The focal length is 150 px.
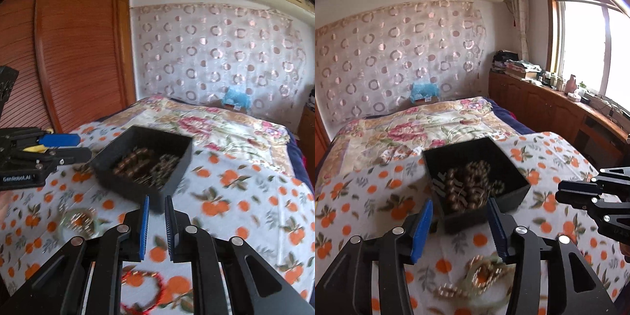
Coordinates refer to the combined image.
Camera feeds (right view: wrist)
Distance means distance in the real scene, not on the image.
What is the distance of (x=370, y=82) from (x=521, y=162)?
1944mm

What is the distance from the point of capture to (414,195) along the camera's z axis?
9.11 inches

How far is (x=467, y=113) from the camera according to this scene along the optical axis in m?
1.200

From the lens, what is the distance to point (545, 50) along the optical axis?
1393mm

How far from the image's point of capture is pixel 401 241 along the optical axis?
0.213 feet

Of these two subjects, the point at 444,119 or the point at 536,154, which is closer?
the point at 536,154

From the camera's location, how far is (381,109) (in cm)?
163.6

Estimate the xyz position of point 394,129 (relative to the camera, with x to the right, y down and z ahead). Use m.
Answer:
(-0.567, -0.213, 0.977)

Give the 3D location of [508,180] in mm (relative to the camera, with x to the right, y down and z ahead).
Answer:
(60, 37, 243)

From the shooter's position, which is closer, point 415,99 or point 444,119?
point 444,119

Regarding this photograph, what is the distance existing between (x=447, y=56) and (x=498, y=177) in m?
1.941

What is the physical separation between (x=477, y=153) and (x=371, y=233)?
23.3 cm

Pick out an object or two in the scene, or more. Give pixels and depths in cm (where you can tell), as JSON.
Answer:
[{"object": "orange-print cloth", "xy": [557, 155], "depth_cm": 34.6}, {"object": "pale bead bracelet", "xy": [479, 274]}, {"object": "floral quilt", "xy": [416, 126], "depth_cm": 100.9}, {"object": "cluttered wooden cabinet", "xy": [544, 104], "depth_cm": 133.2}, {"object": "black box", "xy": [511, 201], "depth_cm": 19.5}]

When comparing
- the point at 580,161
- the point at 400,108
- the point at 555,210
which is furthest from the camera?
the point at 400,108

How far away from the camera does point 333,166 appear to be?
552 mm

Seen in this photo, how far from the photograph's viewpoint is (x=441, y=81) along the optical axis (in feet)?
5.896

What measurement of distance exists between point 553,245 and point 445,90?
210.5 cm

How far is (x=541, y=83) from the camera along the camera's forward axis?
4.672 feet
